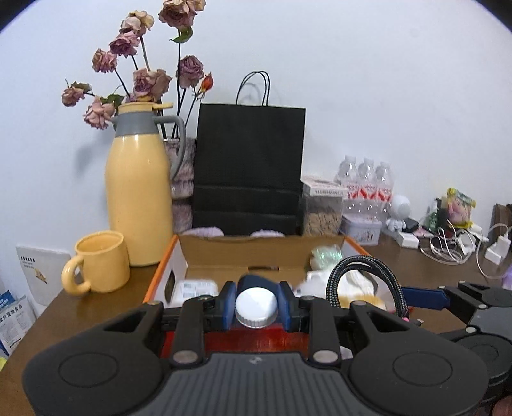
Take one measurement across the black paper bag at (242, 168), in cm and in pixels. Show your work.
True size: about 25.3 cm
Opposite edges: (194, 168), (301, 170)
Size in pixels = sqrt((301 - 194)^2 + (170 - 168)^2) = 107 px
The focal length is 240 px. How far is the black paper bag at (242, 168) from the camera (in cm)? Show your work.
Distance = focal length * true size / size in pixels = 240 * 25.3 / 107 = 56.7 cm
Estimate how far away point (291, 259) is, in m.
0.453
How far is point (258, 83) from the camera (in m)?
0.562
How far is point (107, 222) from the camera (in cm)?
68.0
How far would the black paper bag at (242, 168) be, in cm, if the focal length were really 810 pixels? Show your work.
Distance = focal length * true size / size in pixels = 810 * 25.3 / 107 = 191.5 cm
